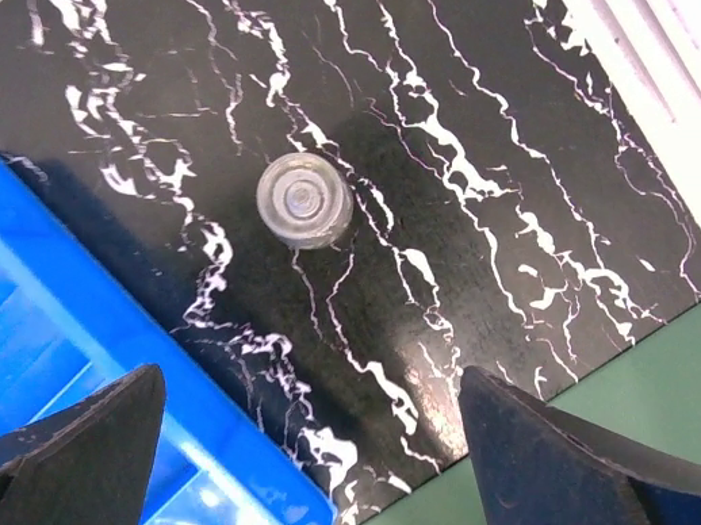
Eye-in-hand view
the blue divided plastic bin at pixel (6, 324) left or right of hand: Left
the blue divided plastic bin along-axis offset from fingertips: 13.4 centimeters
